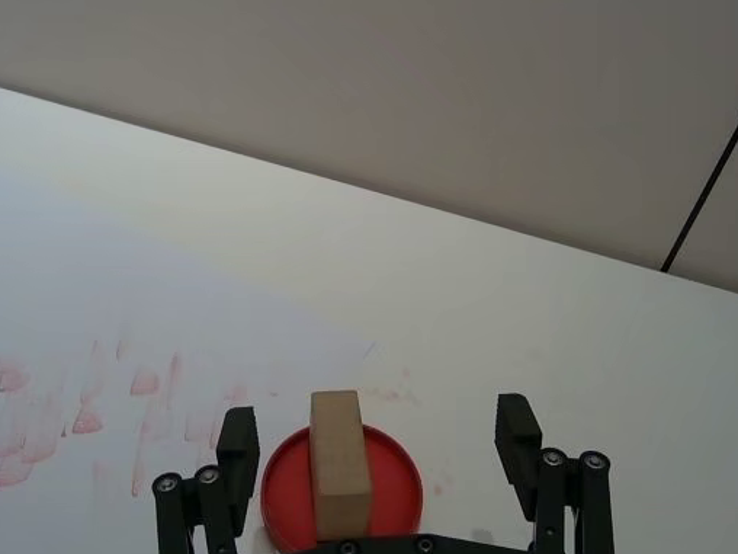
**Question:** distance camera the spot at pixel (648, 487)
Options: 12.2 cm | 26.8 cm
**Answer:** 26.8 cm

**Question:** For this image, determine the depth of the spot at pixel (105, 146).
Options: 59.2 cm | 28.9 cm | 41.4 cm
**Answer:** 41.4 cm

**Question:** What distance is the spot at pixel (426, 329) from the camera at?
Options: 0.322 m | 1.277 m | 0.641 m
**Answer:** 0.322 m

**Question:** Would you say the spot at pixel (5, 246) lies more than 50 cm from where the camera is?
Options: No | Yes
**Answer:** No

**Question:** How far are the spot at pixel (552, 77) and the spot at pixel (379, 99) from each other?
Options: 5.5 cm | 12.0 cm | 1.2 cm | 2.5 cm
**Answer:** 12.0 cm

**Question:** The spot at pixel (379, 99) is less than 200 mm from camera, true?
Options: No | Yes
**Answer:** No

